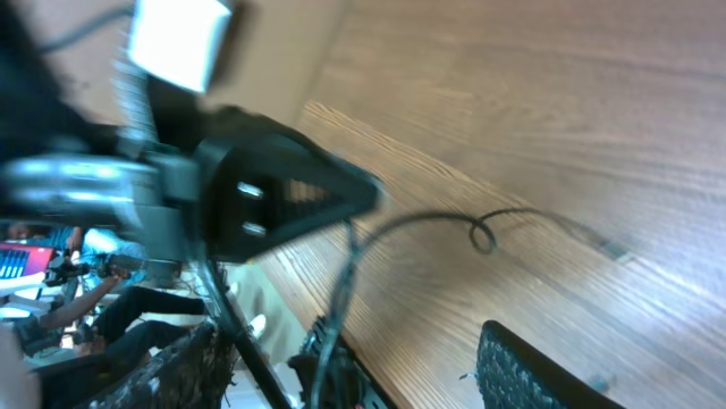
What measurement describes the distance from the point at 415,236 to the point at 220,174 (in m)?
0.487

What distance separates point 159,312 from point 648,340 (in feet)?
7.380

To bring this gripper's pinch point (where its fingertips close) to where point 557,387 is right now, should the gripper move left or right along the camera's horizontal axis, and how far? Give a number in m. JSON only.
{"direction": "right", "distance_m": 0.033}

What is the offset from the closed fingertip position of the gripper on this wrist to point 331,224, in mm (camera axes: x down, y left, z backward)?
(-24, 14, -94)

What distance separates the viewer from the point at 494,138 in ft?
1.843

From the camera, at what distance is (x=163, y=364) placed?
6.8cm

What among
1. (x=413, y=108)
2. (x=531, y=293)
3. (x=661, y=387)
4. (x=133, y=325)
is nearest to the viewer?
(x=661, y=387)

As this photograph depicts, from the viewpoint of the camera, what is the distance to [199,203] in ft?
0.532

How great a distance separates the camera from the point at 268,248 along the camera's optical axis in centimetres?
18.8

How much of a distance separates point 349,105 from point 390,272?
39.3cm

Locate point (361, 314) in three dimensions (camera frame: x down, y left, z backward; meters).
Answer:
(0.201, -0.003, -0.662)

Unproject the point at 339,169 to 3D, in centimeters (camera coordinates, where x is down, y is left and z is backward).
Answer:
(-1.6, 1.0, -18.0)

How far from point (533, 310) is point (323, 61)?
754 mm

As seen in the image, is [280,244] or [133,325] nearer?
[280,244]

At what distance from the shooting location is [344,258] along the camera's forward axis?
725 mm

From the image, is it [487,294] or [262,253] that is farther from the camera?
[487,294]

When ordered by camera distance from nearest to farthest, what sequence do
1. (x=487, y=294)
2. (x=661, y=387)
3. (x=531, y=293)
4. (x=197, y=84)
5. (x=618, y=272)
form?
(x=197, y=84), (x=661, y=387), (x=618, y=272), (x=531, y=293), (x=487, y=294)

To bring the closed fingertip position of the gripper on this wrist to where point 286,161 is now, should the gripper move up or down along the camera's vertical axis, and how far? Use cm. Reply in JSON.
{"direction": "up", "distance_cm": 5.4}

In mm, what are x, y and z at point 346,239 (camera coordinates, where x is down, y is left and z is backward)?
(73, 26, -736)

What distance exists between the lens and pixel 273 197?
0.187 meters

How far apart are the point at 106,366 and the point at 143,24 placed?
35.0 centimetres

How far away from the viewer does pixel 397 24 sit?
77.8 cm

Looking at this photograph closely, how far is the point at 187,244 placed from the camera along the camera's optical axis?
0.548 ft

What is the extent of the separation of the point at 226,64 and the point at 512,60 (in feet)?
1.718

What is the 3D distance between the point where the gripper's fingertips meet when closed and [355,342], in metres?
0.602

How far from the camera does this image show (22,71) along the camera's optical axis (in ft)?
0.504
